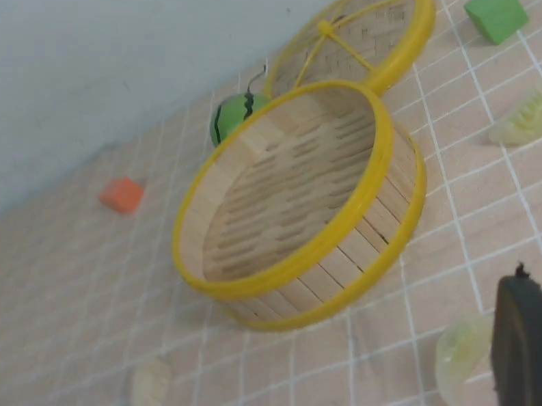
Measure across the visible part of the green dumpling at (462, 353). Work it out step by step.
Real span: about 2.8 cm
Edges: (439, 339), (479, 363)
Apparent span = sqrt((479 - 439)^2 + (363 - 339)^2) = 47 px
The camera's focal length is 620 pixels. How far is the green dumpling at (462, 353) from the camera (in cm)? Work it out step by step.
Depth = focal length * real span / apparent span = 620 * 2.8 / 47 = 36.9 cm
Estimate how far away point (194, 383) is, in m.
0.51
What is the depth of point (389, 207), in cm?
45.4
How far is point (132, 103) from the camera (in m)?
0.91
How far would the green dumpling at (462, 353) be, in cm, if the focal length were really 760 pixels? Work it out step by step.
Depth = focal length * real span / apparent span = 760 * 2.8 / 47 = 45.3 cm
